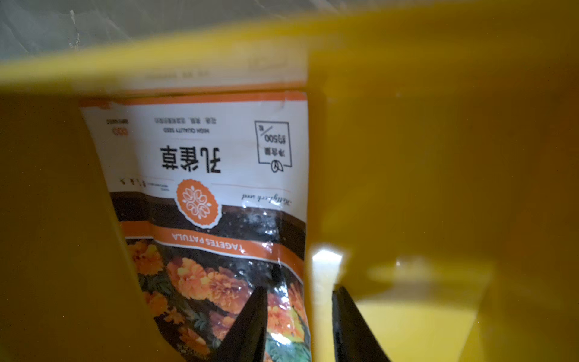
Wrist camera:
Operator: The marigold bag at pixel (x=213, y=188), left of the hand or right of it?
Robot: Left
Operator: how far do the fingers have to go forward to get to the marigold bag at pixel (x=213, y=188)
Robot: Around 22 millimetres
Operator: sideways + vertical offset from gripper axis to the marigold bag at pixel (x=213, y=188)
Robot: 39 millimetres left, 42 millimetres up
